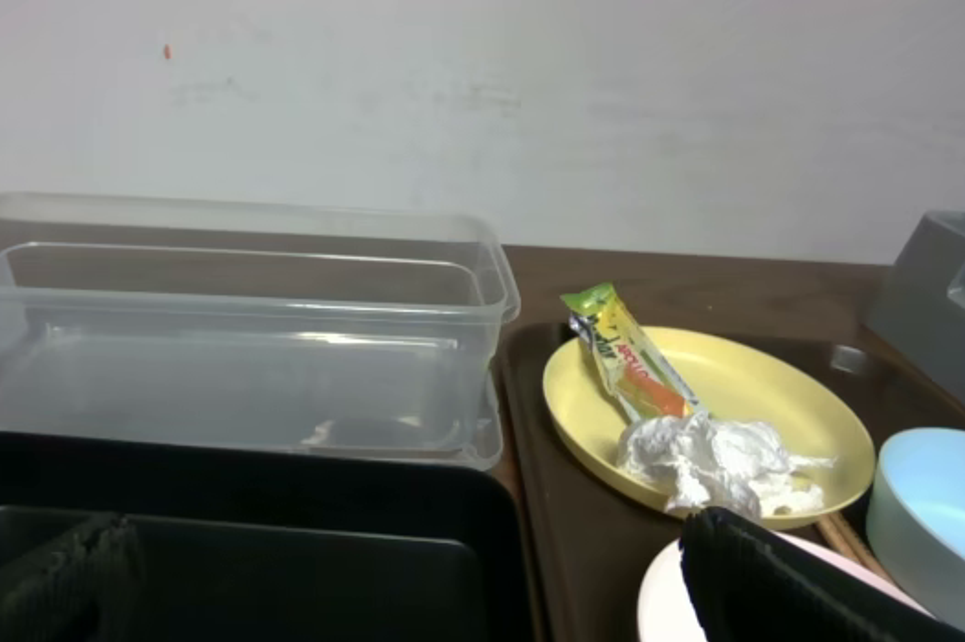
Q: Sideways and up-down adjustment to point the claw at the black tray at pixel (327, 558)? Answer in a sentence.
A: Go 3.8 cm left and 14.7 cm down.
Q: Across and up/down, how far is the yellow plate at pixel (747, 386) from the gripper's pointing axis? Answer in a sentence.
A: Go 23.0 cm right and 13.7 cm down.
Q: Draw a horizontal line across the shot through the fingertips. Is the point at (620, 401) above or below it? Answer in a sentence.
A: The point at (620, 401) appears above the fingertips in the shot.
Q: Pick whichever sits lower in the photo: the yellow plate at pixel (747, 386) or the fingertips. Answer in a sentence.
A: In the photo, the fingertips appear lower than the yellow plate at pixel (747, 386).
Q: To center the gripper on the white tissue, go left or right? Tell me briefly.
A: right
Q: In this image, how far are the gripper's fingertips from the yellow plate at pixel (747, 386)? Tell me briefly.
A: Around 38.3 cm to the yellow plate.
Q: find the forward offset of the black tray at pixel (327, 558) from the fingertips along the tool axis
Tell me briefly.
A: Estimated 13.4 cm.
